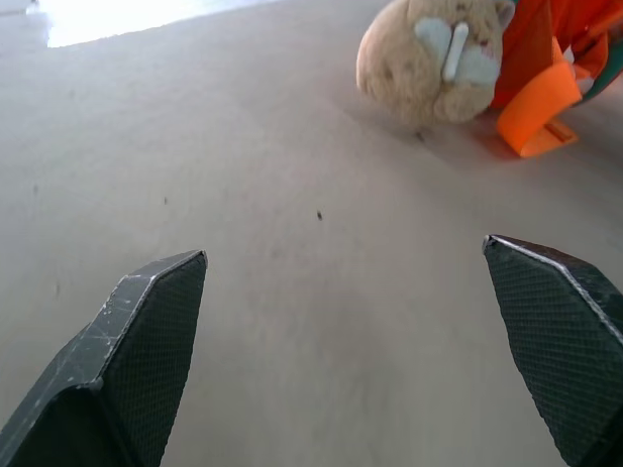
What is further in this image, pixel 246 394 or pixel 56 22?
pixel 56 22

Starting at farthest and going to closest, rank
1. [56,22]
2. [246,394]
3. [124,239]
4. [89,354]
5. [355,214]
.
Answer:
1. [56,22]
2. [355,214]
3. [124,239]
4. [246,394]
5. [89,354]

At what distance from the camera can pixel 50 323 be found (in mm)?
125

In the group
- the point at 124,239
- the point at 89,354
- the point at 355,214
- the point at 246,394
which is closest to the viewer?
the point at 89,354

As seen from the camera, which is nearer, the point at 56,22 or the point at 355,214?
the point at 355,214

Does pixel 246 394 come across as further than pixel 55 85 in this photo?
No

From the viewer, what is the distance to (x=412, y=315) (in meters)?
0.161

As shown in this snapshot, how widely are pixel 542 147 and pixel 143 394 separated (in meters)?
0.296

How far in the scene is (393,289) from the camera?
168 millimetres

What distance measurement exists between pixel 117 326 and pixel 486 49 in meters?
0.204

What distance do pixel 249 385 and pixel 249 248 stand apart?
0.056m

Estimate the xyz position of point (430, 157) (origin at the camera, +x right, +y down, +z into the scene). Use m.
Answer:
(0.071, -0.045, 0.238)

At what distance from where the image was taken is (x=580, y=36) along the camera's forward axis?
0.261 metres

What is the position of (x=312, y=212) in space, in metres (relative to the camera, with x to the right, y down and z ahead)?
(0.000, -0.010, 0.185)

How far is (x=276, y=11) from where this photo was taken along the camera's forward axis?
1.031ft

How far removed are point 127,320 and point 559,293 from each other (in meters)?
0.077

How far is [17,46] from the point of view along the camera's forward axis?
207 mm

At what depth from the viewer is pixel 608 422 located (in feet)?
0.198

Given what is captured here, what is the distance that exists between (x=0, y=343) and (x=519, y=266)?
145 mm

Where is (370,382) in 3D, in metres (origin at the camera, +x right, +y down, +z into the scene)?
(0.021, 0.053, 0.139)

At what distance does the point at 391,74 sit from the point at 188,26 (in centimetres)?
14.7

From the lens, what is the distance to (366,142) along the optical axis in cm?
23.1

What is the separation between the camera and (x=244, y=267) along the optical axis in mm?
157
